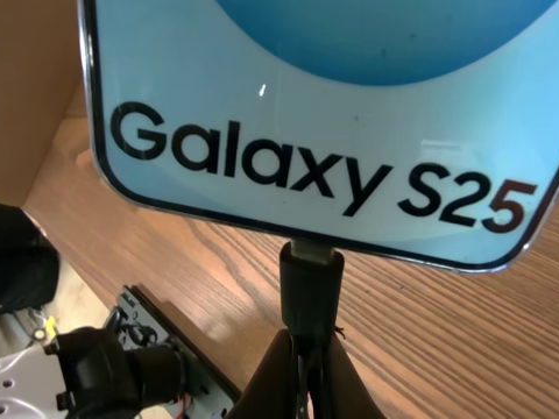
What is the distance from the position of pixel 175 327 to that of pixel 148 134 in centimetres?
46.9

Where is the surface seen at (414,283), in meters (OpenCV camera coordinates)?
(0.124, 0.068, 0.339)

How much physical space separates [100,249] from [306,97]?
631mm

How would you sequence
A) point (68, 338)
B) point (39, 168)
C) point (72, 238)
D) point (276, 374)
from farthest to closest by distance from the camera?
point (39, 168) → point (72, 238) → point (68, 338) → point (276, 374)

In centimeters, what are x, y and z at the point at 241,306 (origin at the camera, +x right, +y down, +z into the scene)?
(-4.3, 11.2, 44.2)

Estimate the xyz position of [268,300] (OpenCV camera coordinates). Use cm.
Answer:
(-1.1, 10.2, 42.3)

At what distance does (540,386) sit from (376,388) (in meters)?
0.132

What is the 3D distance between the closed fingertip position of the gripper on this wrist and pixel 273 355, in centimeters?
2.1

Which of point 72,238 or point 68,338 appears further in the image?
point 72,238

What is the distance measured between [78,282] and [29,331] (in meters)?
0.451

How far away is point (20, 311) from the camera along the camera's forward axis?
2.269 metres

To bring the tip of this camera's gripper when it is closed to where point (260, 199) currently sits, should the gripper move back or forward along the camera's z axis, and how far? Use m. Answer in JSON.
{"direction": "back", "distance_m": 0.032}

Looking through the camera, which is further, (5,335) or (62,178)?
(5,335)

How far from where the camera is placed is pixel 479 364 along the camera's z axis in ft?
0.977

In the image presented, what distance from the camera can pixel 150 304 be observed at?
0.516 m

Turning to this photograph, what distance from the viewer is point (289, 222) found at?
0.064 m

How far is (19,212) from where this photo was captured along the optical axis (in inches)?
84.96

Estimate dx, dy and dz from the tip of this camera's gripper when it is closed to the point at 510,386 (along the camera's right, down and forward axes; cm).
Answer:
(17.6, 10.6, 18.8)

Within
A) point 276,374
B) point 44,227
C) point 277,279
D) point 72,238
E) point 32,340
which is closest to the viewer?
point 276,374

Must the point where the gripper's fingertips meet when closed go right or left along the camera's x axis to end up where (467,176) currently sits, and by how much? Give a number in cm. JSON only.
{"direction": "right", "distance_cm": 2.1}

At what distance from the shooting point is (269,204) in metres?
0.062

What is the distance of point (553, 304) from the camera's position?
277mm

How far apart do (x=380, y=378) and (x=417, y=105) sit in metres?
0.342

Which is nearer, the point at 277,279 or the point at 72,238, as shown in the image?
the point at 277,279

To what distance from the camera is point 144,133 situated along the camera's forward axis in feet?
0.194

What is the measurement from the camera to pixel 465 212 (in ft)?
0.186
